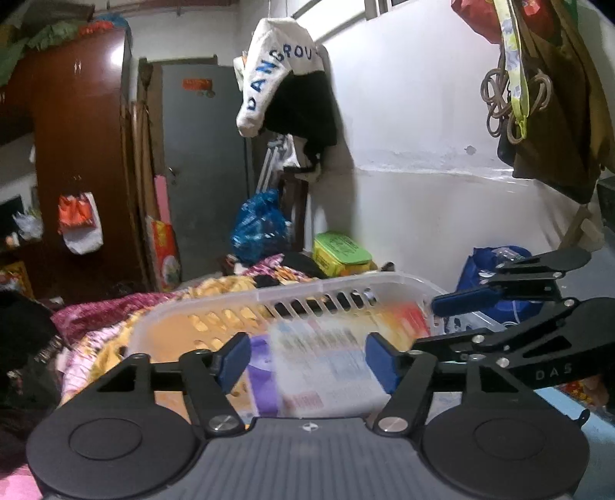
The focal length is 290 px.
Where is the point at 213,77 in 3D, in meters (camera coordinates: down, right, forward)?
(-1.724, -0.834, 1.993)

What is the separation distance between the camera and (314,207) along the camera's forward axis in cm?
153.0

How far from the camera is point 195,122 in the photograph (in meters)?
2.075

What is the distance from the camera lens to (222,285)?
1100 mm

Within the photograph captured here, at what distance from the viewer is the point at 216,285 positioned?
1113mm

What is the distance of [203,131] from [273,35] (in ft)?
4.842

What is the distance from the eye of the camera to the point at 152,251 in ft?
6.881

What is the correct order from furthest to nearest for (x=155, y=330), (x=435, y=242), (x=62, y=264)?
(x=62, y=264) → (x=435, y=242) → (x=155, y=330)

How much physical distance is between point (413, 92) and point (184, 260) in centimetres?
222.7

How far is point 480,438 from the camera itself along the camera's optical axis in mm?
48

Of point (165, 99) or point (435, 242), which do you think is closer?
point (435, 242)

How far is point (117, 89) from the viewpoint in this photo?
1.428 m

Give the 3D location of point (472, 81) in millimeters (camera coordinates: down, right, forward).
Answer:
(-559, 479, 593)

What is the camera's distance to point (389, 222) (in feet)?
3.509

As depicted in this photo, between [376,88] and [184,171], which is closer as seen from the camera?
[376,88]

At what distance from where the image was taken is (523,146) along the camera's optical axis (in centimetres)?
36.9

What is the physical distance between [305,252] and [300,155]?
506 millimetres

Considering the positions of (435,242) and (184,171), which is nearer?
(435,242)

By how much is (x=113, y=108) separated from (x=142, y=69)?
745 millimetres

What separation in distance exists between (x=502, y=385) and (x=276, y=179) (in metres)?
1.750

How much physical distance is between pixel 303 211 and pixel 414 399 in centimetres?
157.2

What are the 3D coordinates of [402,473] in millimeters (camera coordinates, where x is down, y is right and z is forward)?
(39, 19, 44)

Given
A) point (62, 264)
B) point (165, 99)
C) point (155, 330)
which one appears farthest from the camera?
point (165, 99)
